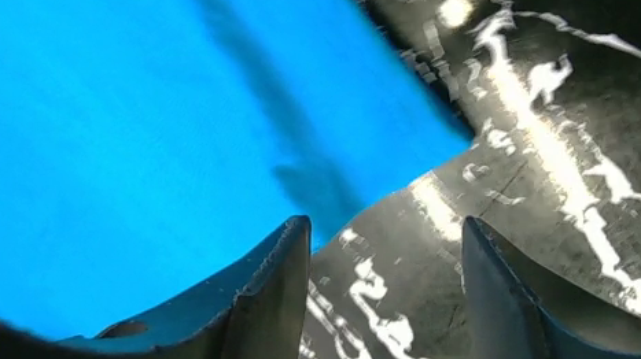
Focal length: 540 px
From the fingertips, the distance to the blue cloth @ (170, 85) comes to 131mm.
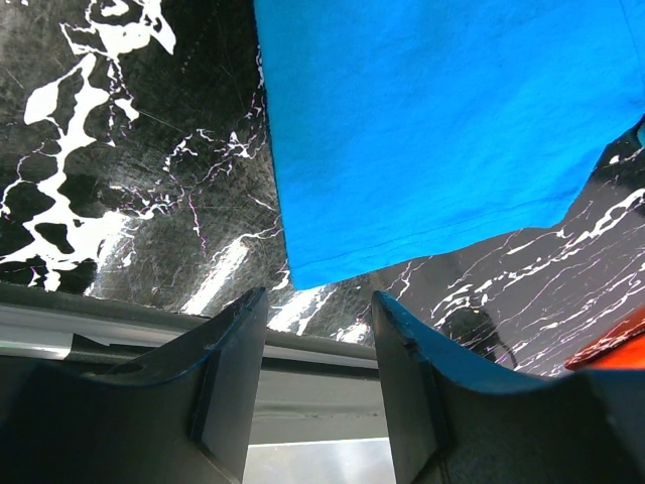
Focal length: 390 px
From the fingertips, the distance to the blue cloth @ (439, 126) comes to 86mm.
